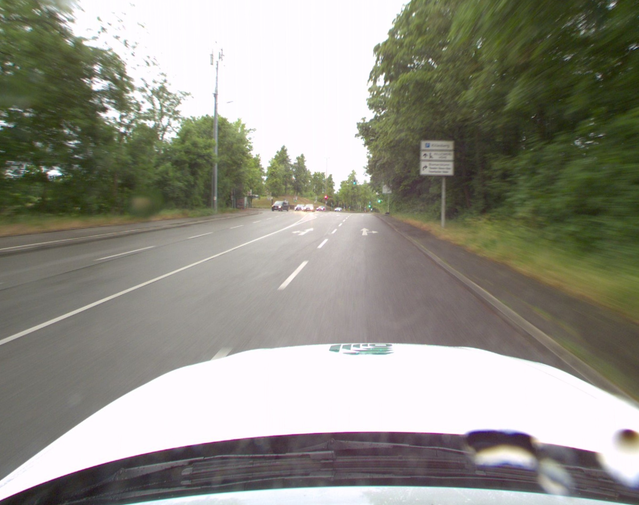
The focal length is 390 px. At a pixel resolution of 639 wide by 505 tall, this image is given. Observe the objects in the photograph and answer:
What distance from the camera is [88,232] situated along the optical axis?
18.9 meters

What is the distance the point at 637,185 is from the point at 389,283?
166 inches

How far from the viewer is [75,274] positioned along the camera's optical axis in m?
8.79

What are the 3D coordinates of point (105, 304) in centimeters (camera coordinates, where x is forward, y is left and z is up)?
(633, 317, -72)

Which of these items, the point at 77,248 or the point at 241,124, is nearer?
the point at 77,248

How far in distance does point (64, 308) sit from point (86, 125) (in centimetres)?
2061

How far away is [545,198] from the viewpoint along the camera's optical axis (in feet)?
31.8

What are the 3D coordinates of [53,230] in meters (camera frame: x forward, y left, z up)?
(18.22, 11.57, 1.11)

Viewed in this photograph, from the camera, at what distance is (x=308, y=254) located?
36.8 ft

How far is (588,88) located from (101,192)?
29216 millimetres

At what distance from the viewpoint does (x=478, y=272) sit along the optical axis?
7.25 metres

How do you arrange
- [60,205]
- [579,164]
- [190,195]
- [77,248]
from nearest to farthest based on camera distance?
[579,164]
[77,248]
[60,205]
[190,195]

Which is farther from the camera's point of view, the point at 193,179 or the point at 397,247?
the point at 193,179

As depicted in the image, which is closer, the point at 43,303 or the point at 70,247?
the point at 43,303

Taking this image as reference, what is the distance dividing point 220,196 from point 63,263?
37.4 m

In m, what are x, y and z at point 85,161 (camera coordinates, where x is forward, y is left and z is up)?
(21.73, 12.54, 5.00)

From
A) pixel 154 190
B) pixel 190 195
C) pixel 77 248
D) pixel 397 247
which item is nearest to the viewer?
pixel 397 247

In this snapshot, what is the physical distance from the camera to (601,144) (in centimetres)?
607

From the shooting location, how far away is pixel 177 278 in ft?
26.9

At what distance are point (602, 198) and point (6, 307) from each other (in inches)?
378

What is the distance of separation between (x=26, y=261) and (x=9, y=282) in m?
3.38

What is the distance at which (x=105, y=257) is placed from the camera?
37.8 ft

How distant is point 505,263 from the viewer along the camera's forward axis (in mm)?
8164
